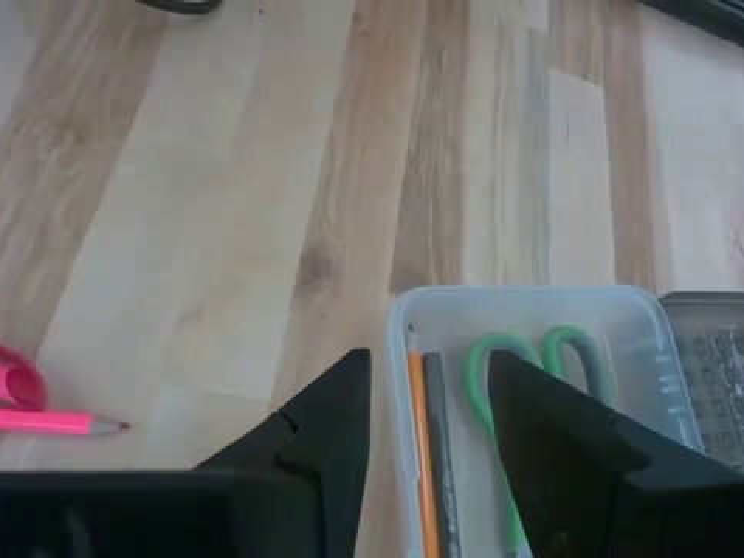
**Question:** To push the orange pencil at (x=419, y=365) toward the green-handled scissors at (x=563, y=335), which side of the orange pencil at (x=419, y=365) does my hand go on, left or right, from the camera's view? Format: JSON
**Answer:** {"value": "left"}

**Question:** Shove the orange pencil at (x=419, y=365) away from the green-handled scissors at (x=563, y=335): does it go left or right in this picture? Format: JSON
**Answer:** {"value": "left"}

